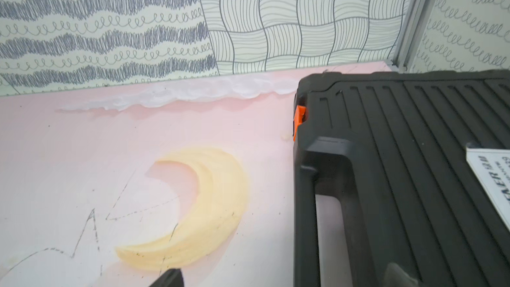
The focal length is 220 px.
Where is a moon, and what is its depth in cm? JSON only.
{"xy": [212, 219], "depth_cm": 23.2}
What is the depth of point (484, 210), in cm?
14.4
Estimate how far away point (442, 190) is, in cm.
15.4
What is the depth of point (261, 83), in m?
0.41
